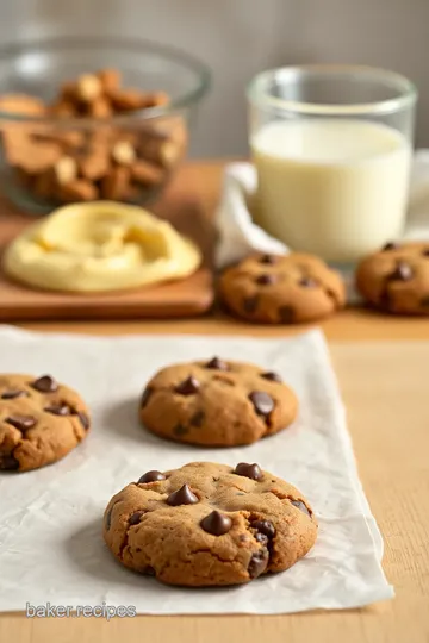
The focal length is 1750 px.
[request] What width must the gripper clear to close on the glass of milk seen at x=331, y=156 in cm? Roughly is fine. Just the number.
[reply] 8
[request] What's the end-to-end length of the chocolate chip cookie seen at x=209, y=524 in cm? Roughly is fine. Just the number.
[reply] 8
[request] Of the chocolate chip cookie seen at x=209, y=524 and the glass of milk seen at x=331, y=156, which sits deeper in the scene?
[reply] glass of milk
